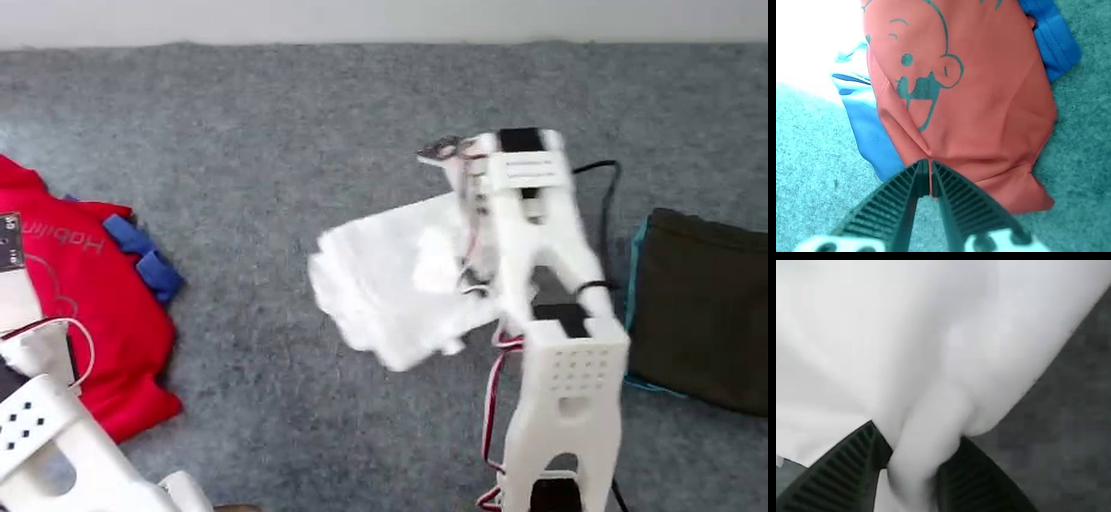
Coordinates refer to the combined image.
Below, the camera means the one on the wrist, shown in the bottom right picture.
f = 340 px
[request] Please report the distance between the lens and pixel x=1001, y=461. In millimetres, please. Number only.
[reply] 160
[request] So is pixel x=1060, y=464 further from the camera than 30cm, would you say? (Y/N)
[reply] N
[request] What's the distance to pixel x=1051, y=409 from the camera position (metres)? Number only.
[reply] 0.140
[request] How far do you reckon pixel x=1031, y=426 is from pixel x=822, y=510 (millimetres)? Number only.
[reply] 91
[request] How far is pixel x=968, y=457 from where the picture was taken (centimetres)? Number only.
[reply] 11.0
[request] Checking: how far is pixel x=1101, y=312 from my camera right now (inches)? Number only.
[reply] 4.5
